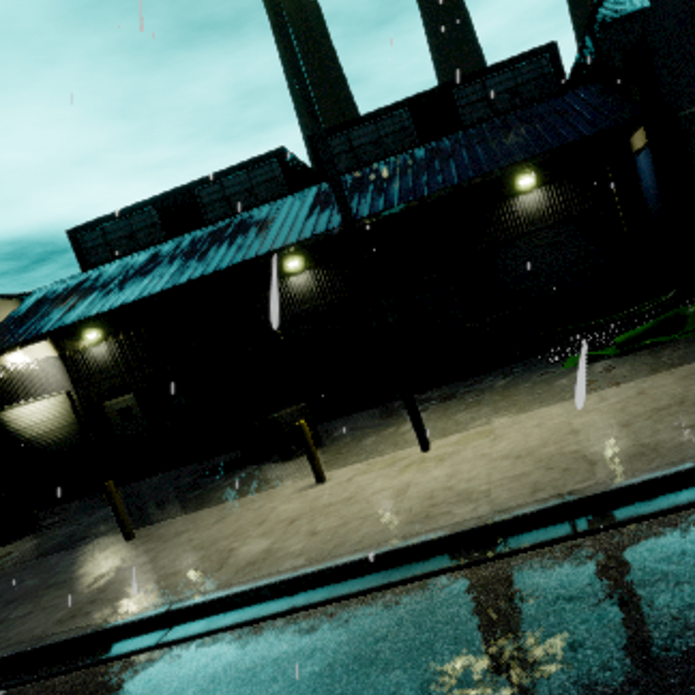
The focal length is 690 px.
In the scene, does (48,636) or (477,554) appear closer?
(477,554)

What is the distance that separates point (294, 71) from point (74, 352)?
22.1 m

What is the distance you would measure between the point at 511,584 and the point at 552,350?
13.3m

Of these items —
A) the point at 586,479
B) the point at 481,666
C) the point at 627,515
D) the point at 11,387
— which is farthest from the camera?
the point at 11,387

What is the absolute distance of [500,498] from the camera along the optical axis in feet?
26.7

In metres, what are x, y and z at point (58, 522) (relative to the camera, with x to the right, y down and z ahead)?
(-8.05, 5.05, 20.10)

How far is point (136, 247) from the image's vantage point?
3297cm

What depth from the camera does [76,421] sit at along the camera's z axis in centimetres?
3054

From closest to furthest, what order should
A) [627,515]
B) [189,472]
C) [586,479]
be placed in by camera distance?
[627,515] → [586,479] → [189,472]

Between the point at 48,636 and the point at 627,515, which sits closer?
the point at 627,515

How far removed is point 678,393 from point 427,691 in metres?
6.94

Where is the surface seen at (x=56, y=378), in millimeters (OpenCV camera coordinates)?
(-11882, 1461, 30093)

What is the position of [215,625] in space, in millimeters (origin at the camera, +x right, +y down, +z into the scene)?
(-1499, 3252, 7932)

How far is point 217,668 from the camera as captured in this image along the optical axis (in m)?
6.91

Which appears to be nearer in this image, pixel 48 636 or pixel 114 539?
pixel 48 636

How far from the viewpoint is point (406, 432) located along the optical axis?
612 inches

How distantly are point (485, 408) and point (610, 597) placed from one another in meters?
9.68

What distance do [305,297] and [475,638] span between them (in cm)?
2317

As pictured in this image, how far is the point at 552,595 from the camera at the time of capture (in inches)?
229

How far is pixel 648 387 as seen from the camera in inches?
436

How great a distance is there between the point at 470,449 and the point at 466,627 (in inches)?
216

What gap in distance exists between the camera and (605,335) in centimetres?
1797

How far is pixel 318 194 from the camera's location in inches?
1036
